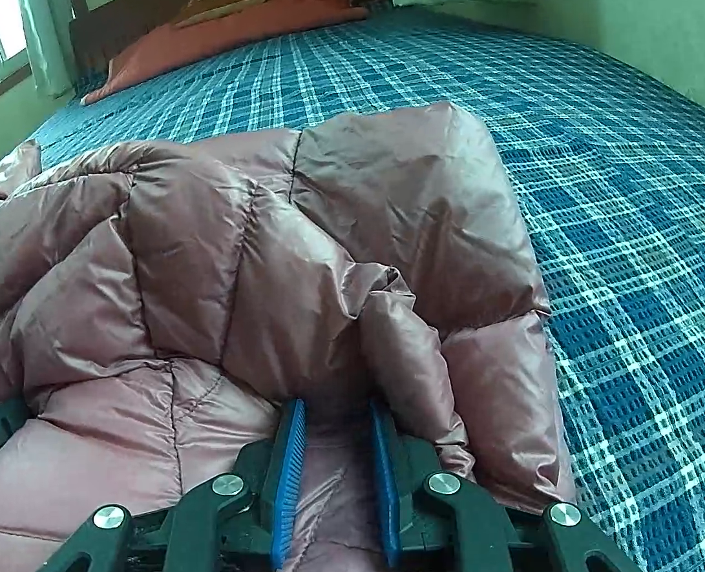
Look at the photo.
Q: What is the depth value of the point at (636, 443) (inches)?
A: 4.2
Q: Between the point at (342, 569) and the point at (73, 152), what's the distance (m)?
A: 0.740
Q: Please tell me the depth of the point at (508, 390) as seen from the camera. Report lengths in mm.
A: 95
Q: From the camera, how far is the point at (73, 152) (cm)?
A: 54.4
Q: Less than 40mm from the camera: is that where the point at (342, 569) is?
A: no
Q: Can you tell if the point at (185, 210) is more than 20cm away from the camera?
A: no
